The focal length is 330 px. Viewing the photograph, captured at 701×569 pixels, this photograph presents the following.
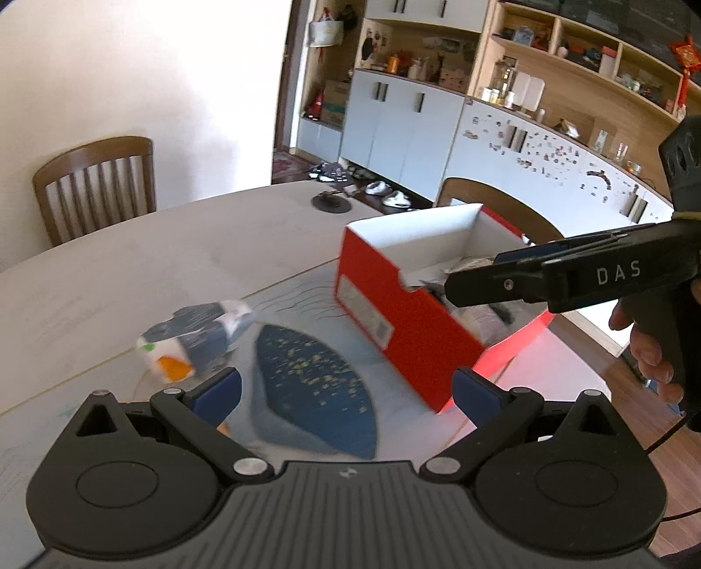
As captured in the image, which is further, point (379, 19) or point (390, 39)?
point (390, 39)

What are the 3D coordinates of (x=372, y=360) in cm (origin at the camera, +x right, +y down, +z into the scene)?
(2.7, 7.4, 35.4)

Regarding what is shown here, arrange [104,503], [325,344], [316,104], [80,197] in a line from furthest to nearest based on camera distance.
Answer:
1. [316,104]
2. [80,197]
3. [325,344]
4. [104,503]

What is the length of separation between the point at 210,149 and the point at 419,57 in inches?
74.67

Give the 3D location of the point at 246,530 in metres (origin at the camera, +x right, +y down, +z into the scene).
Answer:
(-0.017, 0.039, 0.041)

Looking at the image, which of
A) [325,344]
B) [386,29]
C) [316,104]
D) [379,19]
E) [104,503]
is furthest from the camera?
[316,104]

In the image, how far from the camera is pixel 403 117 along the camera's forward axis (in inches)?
80.68

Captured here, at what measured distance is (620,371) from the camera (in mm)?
1460

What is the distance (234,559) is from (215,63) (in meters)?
1.284

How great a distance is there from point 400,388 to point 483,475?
0.938ft

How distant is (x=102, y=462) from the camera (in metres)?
0.049

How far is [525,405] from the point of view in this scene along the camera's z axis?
81mm

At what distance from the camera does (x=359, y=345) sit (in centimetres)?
36.9

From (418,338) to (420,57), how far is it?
8.392ft

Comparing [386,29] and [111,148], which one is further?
[386,29]

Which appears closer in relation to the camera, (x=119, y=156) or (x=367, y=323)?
(x=367, y=323)

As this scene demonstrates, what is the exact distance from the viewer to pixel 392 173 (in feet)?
7.634

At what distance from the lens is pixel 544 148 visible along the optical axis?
146.8cm

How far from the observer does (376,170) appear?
2.415 m

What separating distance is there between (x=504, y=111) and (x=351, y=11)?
1804 millimetres

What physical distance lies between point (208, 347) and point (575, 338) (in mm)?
2024

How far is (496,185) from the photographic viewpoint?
1.782 m

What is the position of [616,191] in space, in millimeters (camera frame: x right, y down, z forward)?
(1448, -548, 1255)
